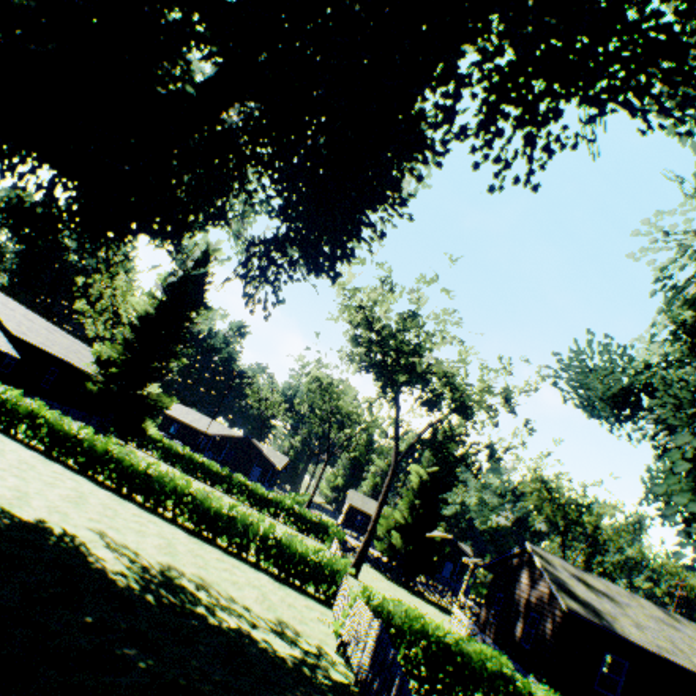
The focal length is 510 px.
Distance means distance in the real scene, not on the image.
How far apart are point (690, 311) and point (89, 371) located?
3917 centimetres

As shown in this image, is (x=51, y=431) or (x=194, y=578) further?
(x=51, y=431)

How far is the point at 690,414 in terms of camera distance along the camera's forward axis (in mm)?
18630

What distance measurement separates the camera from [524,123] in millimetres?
11023

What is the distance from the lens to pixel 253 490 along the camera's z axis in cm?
4769

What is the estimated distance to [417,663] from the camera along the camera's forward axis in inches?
617

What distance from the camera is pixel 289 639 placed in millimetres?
14627

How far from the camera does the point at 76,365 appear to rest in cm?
3736

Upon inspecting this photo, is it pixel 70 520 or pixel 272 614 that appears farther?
pixel 272 614

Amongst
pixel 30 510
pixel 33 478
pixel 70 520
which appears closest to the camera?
pixel 30 510

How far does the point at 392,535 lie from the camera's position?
47.9 metres

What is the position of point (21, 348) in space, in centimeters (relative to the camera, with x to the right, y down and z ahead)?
(-2246, -3, 3264)

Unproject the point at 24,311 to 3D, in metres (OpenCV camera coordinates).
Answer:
(-25.21, -2.84, 37.08)

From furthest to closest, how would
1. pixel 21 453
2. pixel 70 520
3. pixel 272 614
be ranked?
1. pixel 21 453
2. pixel 272 614
3. pixel 70 520

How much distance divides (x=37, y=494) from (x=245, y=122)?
49.5 feet

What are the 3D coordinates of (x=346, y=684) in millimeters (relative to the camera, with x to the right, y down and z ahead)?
(-99, 7220, 10699)

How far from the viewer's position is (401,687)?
7.72m

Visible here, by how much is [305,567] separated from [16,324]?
2505 centimetres

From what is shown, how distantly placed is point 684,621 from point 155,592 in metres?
27.9

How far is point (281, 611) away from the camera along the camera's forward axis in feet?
56.3

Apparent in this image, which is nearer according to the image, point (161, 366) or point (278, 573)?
point (278, 573)

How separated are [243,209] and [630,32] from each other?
17.8 metres

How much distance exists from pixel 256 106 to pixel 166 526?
17.7 meters
